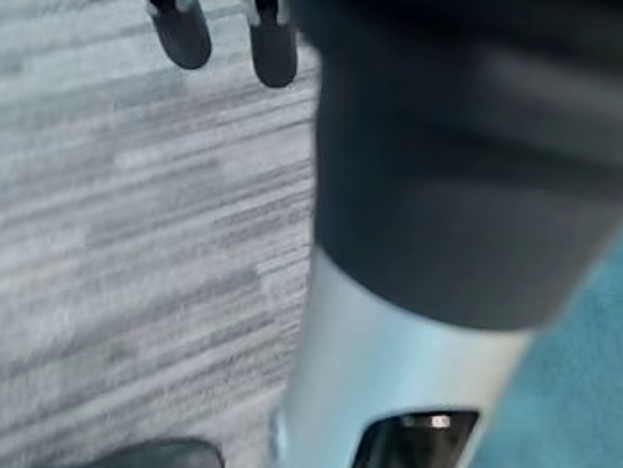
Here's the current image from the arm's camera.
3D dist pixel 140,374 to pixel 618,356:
17.1 inches
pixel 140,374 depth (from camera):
21.9 inches
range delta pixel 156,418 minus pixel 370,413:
18.7 inches
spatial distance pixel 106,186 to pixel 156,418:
9.5 inches
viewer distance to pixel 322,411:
3.3 inches
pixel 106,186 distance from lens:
23.0 inches
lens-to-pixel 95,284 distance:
22.1 inches
